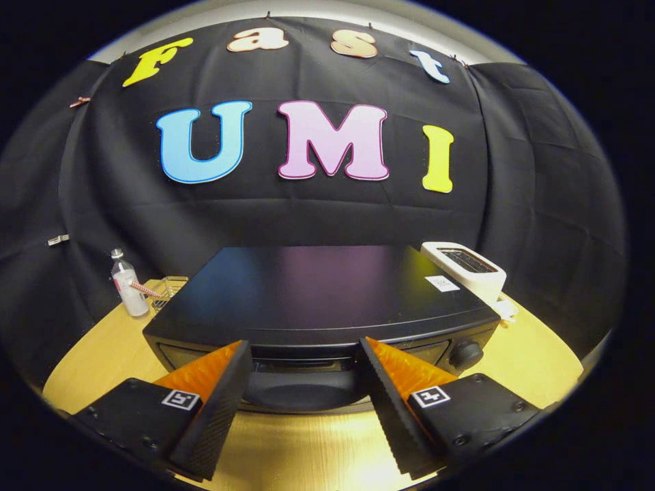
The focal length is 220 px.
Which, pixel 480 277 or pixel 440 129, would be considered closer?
pixel 480 277

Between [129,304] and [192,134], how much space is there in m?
0.574

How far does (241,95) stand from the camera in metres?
0.508

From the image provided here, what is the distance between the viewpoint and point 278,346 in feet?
0.426

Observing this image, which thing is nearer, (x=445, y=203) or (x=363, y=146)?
(x=363, y=146)

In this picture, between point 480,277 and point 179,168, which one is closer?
point 480,277

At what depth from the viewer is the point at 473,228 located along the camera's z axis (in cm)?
84.7

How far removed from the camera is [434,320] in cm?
15.8

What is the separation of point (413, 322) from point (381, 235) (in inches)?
23.95

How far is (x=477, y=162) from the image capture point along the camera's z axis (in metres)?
0.761

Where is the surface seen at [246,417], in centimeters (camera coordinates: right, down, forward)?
(-9.4, 25.0, 18.6)

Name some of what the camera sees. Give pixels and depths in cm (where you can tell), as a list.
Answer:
- black toaster oven (309, 293): 19.8 cm
- round knob (464, 354): 15.2 cm
- white slot toaster (466, 269): 34.3 cm
- small clear container (169, 290)
- clear plastic bottle (124, 289)
- wooden table (541, 368)

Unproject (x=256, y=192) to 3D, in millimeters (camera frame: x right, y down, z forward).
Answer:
(-206, -181, 618)

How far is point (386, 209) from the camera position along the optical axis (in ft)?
2.368

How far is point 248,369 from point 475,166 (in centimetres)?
107.7

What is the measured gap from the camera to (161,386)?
5.6 centimetres

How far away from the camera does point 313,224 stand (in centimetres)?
68.3

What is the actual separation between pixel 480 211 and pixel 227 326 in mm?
1071
